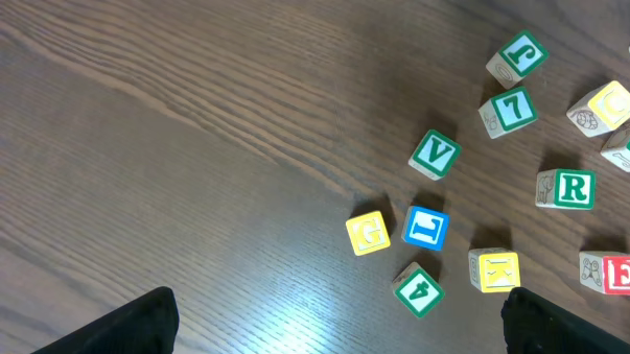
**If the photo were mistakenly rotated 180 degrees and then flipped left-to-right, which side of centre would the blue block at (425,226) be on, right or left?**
right

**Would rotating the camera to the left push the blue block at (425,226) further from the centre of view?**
yes

